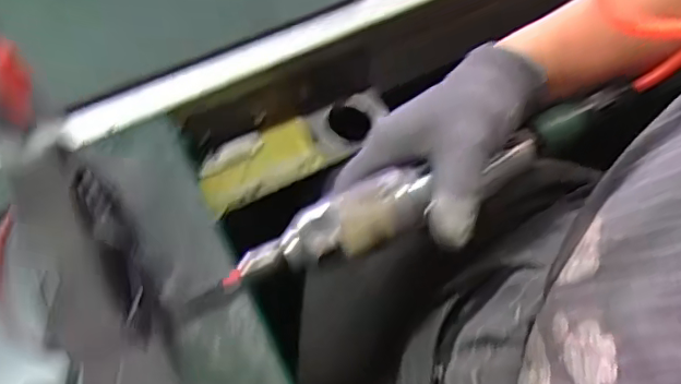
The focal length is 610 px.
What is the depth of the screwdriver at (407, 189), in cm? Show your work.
Edge pixels: (229, 272), (635, 92)
True size parallel to the image plane ~ 26.1 cm
Size in the image = sqrt((635 - 229)**2 + (272 - 92)**2) = 444 px
Depth = focal length * true size / size in the image = 610 * 26.1 / 444 = 35.9 cm
